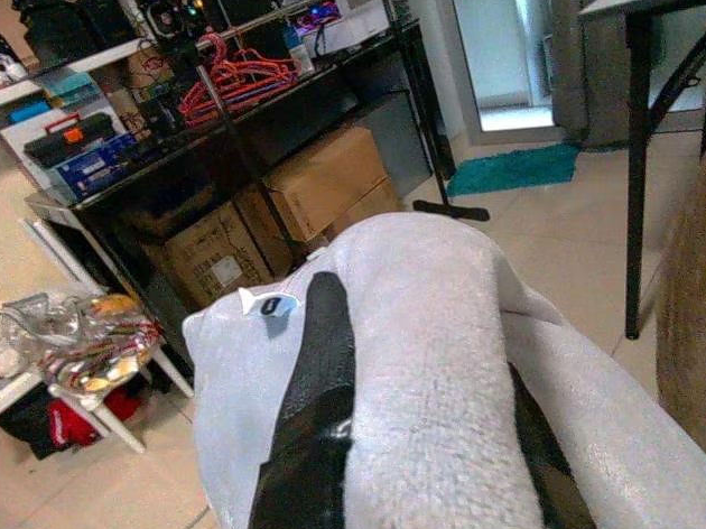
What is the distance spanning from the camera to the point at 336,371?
62mm

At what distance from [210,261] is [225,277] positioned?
8.1 cm

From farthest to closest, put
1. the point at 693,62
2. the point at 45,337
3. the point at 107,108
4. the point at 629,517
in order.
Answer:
the point at 107,108 > the point at 45,337 > the point at 693,62 > the point at 629,517

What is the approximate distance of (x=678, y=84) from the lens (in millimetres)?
836

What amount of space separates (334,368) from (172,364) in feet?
4.630

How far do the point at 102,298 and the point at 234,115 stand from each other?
64.1 centimetres

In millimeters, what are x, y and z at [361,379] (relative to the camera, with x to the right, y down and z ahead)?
(1, 15, 59)

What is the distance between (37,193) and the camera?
4.868 ft

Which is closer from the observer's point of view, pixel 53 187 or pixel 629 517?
pixel 629 517

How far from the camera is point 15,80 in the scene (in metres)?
1.382

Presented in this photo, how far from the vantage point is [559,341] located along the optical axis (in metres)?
0.103

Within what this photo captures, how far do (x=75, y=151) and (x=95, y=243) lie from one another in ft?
1.477

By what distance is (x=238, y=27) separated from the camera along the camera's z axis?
44.49 inches

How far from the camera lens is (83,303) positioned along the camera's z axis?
3.997 ft

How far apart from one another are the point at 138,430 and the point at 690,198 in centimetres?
146.6

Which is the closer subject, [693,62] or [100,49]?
[693,62]

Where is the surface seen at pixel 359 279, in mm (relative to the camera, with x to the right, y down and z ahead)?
(1, 3, 77)

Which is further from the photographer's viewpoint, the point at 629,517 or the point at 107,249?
the point at 107,249

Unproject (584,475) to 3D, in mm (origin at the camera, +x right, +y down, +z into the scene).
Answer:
(42, 38, 82)

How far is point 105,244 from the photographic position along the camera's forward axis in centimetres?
111.5

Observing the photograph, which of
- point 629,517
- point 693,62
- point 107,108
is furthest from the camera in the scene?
point 107,108

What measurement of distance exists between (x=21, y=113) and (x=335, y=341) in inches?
67.99

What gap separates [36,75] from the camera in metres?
1.360
